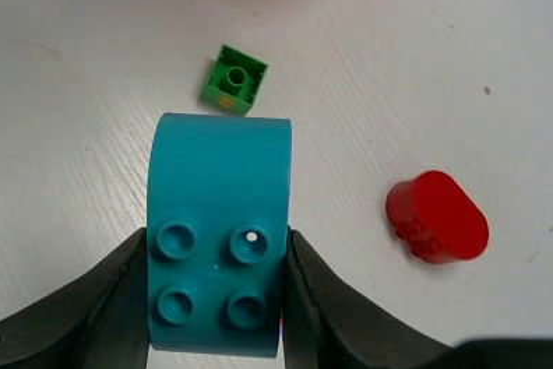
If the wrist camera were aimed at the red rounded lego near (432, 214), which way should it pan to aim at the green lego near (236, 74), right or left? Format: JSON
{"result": "left"}
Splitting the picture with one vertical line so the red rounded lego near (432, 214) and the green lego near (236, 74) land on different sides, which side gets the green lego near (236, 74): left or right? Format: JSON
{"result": "left"}
